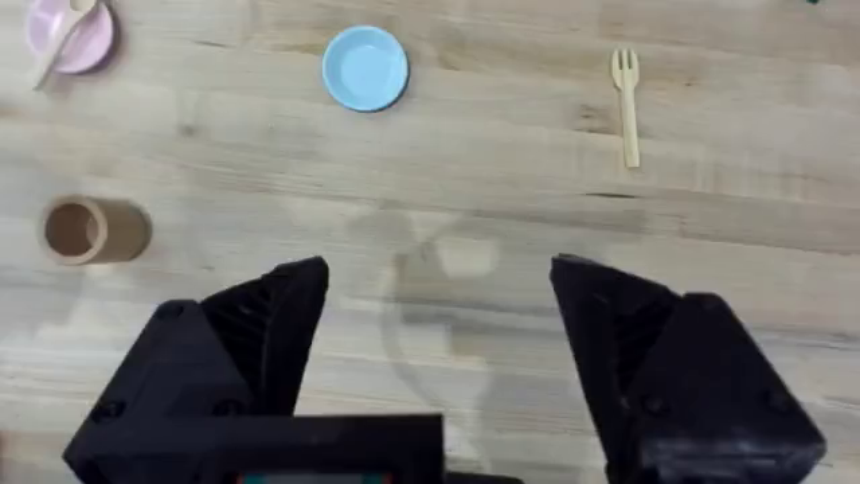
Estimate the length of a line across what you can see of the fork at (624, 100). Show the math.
True size ≈ 11.4 cm
Endpoints: (624, 48), (626, 167)
Size in the image = sqrt((626 - 624)^2 + (167 - 48)^2) = 119 px
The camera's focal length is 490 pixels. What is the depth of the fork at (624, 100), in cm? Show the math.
Depth = focal length * true size / size in the image = 490 * 11.4 / 119 = 46.9 cm
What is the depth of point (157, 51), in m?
0.46
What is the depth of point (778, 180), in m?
0.48
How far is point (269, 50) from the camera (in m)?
0.46
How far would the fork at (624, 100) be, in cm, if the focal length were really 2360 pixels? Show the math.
Depth = focal length * true size / size in the image = 2360 * 11.4 / 119 = 226.1 cm
